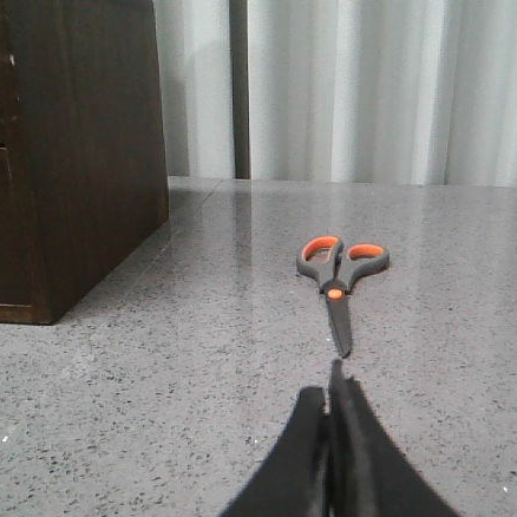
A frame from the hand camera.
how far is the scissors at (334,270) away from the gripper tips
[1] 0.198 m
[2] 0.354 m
[2]
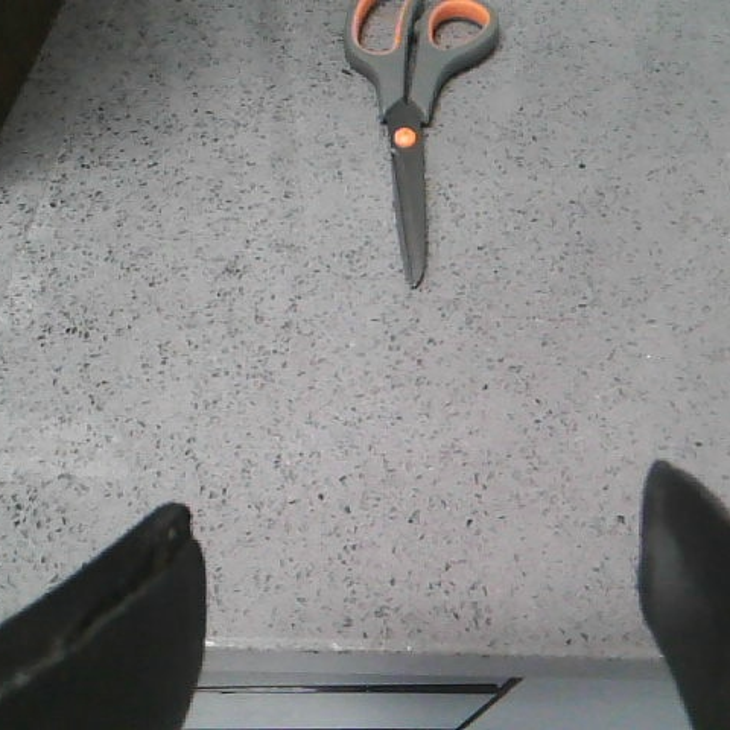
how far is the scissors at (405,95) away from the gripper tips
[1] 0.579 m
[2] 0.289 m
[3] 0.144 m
[2]
